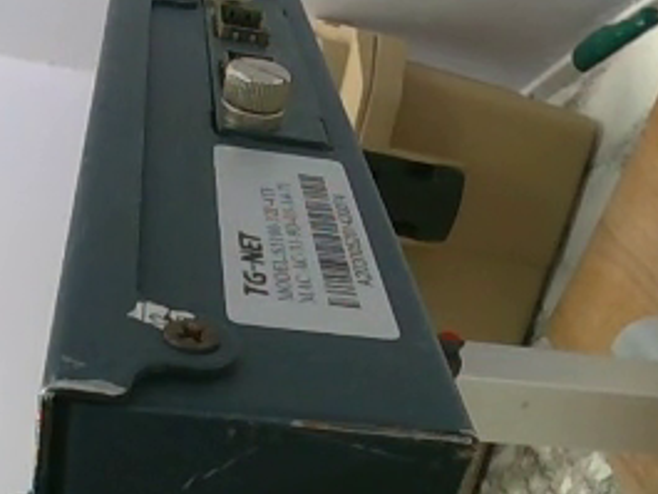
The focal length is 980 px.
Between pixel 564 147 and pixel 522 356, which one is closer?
pixel 522 356

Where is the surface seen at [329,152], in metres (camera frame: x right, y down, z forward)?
(0.000, -0.014, 0.154)

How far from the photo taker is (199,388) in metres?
0.094

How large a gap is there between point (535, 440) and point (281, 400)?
1.024ft

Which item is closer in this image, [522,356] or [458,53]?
[522,356]

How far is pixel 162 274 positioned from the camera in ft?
0.364

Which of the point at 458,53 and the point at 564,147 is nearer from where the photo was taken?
the point at 564,147

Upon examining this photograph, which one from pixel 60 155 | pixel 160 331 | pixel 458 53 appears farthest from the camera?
pixel 60 155

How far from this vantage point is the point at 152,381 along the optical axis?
3.64 inches

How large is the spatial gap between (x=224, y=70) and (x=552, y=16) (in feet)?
2.062

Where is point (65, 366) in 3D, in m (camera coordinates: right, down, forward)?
(-0.025, 0.011, 0.090)

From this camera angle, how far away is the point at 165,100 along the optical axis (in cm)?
15.6

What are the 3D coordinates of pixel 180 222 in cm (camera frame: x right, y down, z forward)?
(-1.9, -0.3, 12.3)

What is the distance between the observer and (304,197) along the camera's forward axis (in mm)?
138

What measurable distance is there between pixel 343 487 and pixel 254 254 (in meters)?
0.035

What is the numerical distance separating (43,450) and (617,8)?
69.4 centimetres

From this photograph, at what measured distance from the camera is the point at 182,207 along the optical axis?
4.97 inches

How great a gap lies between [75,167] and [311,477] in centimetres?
93.2

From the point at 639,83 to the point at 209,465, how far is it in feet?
2.065

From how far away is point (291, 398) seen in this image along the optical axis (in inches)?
3.79

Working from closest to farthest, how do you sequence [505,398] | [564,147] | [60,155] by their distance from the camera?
[505,398] → [564,147] → [60,155]

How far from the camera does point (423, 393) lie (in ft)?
0.336

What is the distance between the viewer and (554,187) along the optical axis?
0.703 metres
